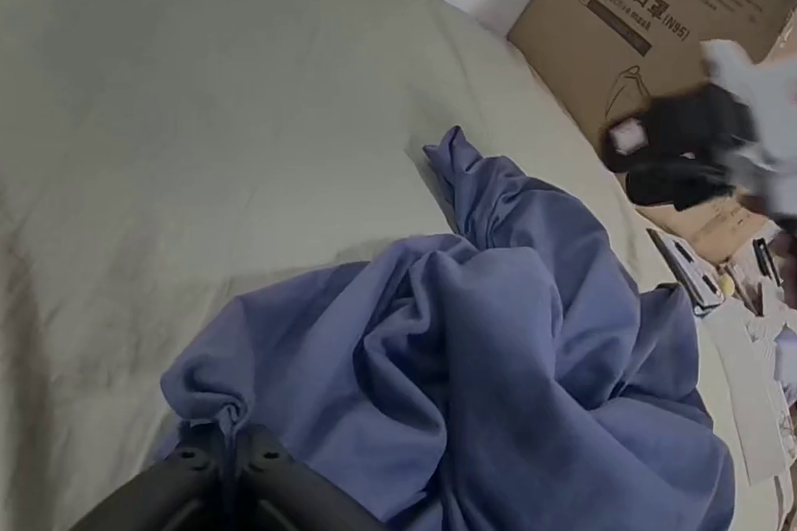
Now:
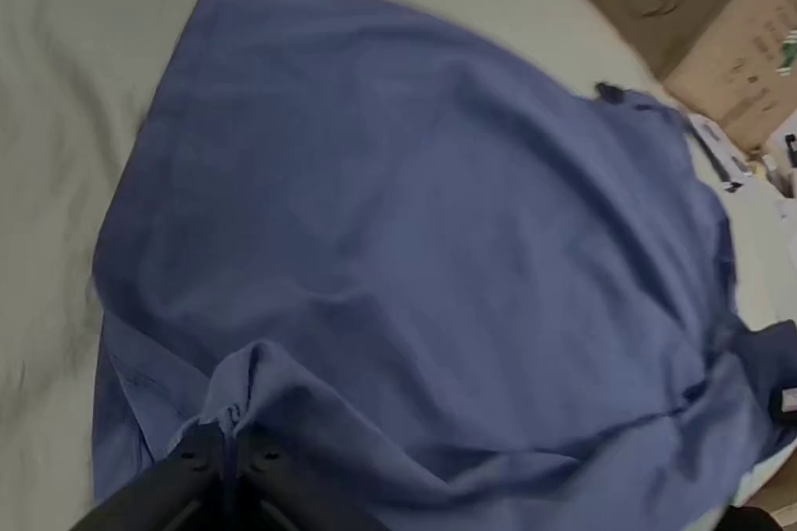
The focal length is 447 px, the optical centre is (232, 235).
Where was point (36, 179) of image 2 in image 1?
out of view
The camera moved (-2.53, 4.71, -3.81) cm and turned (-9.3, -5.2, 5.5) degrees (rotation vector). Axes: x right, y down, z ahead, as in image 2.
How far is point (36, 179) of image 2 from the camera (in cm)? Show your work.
Match in image 1: out of view, so can't triangulate
Estimated depth ≈ 20.0 cm
